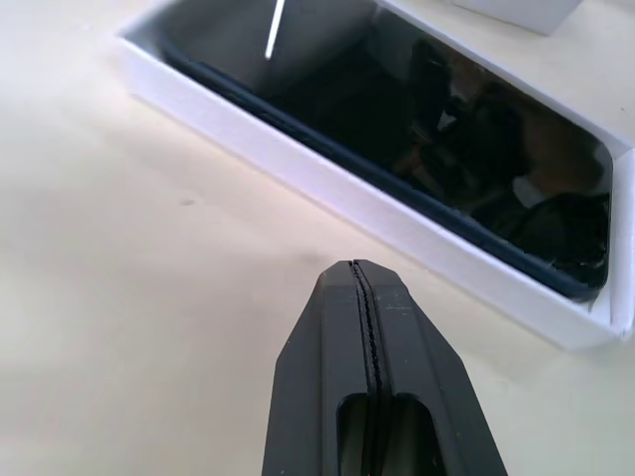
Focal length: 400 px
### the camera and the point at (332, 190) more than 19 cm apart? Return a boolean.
false

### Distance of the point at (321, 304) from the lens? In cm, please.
7.4 cm

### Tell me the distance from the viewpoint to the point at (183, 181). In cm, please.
11.8 cm

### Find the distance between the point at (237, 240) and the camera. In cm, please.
11.3 cm

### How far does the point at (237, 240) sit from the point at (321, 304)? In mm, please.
47 mm

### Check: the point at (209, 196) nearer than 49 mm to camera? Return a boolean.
false

